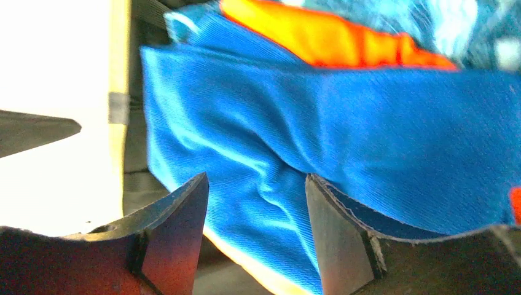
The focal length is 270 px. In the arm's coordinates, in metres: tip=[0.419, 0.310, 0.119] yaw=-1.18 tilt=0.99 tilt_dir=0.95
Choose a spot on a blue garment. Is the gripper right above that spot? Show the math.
Blue garment: pixel (406, 133)
Spot straight below the gripper: (295, 168)
Gap right in the picture ≈ 0.066 m
Gap up in the picture ≈ 0.025 m
Picture right, in the arm's axes = (cos(yaw), sin(yaw)) = (cos(-1.18), sin(-1.18)) = (0.381, -0.925)
Picture up, in the arm's axes = (-sin(yaw), cos(yaw)) = (0.925, 0.381)
Move = gap right × picture right + gap up × picture up = 0.066 × (0.381, -0.925) + 0.025 × (0.925, 0.381) = (0.048, -0.052) m
Goal = tip + move = (0.419, 0.310) + (0.048, -0.052) = (0.467, 0.258) m
Length of the move = √(0.048² + (-0.052)²) = 0.071 m
Lined up (within 0.02 m)? 0.071 ≥ 0.02, so no
